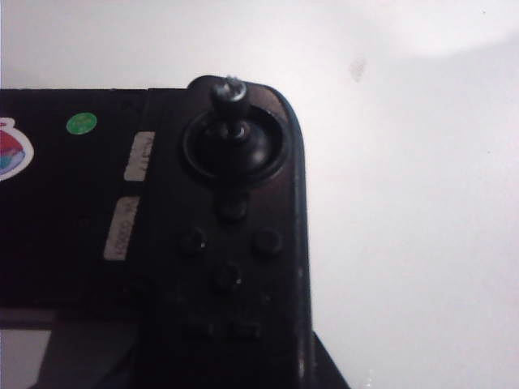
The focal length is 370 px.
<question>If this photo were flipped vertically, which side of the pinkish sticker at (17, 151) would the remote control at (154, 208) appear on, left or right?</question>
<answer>right</answer>
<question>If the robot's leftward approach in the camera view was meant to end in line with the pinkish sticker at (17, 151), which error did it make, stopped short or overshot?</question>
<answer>stopped short</answer>
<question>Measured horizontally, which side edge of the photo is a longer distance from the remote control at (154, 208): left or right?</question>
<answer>right</answer>
